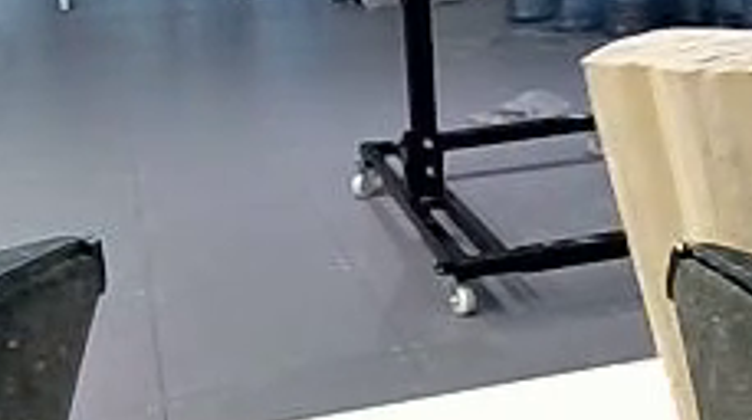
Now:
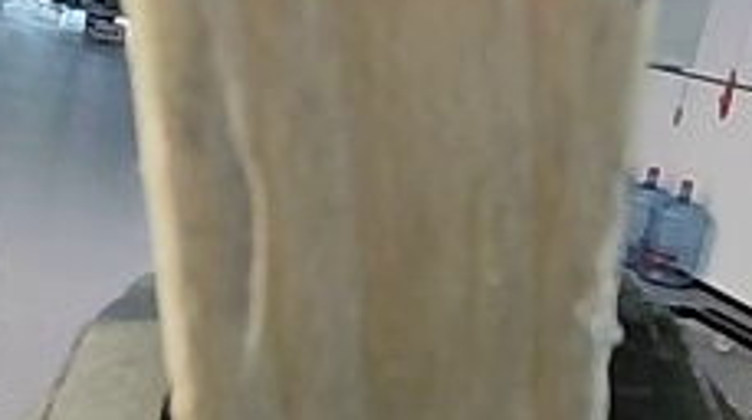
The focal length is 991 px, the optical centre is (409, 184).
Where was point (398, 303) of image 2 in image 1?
out of view
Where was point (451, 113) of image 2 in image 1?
out of view
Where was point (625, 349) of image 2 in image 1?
on the gripper
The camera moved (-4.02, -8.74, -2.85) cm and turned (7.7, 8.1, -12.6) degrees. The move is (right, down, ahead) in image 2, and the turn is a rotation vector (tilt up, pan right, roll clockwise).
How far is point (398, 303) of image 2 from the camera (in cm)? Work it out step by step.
In image 1: out of view, so can't triangulate
Estimated depth: about 5.8 cm
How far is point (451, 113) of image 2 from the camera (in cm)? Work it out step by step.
In image 1: out of view, so can't triangulate
Estimated depth: about 5.6 cm
